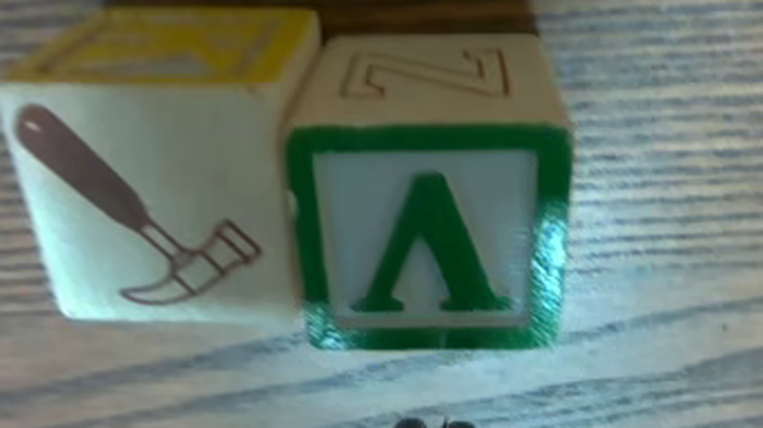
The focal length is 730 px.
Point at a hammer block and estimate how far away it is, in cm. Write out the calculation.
Position in the image: (141, 108)
Endpoints: (16, 167), (282, 167)
Apparent size = 282 − 16 = 266 px
Real size ≈ 2.8 cm
Distance from the camera = focal length × real size / apparent size = 730 × 2.8 / 266 = 7.7 cm
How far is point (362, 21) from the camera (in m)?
0.099
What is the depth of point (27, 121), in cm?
7.4
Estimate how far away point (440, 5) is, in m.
0.097
